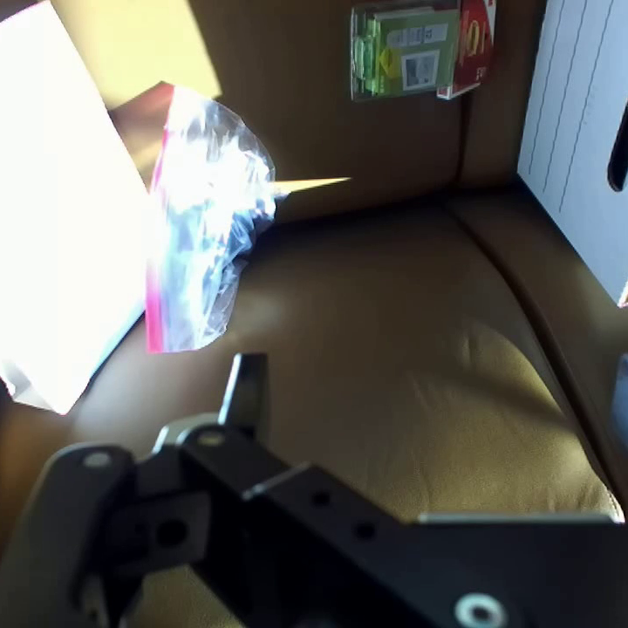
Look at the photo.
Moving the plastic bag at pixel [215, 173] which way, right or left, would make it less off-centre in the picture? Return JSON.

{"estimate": "right"}

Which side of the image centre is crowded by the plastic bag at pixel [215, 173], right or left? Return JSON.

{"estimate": "left"}

